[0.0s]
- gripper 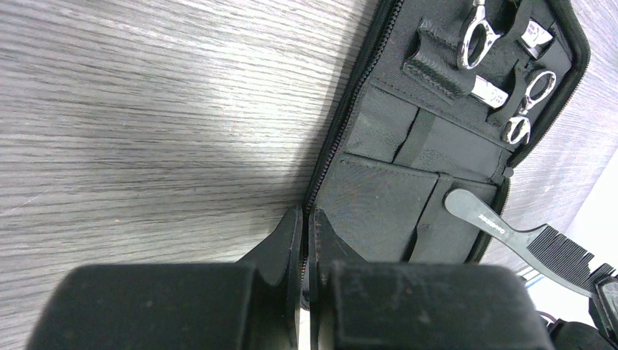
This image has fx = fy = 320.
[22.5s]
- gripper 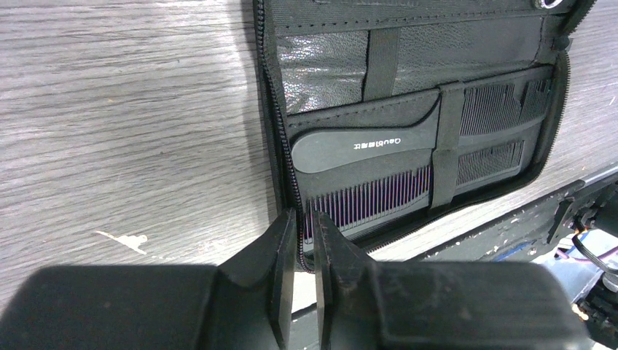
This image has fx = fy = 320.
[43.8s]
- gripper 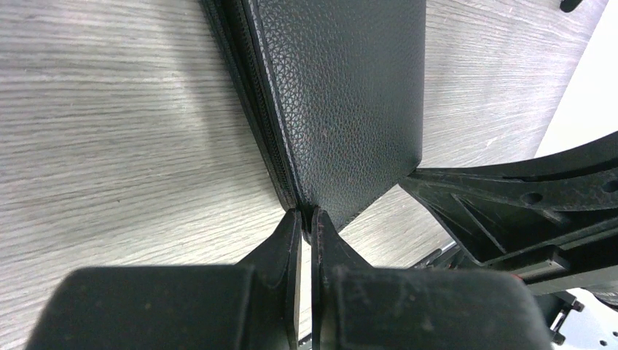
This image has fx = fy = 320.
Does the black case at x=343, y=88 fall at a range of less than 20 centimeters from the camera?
Yes.

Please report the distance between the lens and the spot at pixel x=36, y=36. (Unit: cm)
9.2

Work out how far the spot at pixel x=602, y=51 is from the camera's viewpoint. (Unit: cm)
54.0

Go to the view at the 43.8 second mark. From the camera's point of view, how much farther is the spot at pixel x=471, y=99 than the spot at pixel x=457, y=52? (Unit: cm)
5.4

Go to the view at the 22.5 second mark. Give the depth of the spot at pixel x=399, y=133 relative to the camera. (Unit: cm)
17.1

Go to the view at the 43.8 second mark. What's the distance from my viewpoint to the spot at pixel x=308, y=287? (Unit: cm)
23.8

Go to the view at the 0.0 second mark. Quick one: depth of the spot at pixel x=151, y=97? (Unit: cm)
9.6

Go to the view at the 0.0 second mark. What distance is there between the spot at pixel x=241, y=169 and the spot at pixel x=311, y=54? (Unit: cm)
5.3

